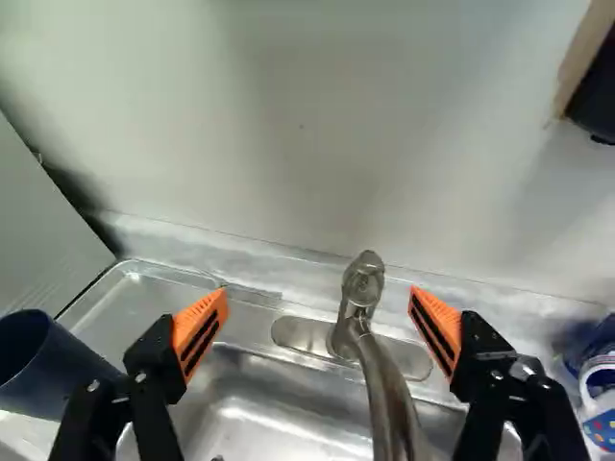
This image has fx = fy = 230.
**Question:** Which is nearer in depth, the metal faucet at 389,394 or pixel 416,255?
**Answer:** The metal faucet at 389,394.

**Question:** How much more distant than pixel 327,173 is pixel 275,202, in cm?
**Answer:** 5.3 cm.

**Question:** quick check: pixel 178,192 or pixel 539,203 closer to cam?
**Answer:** Pixel 539,203.

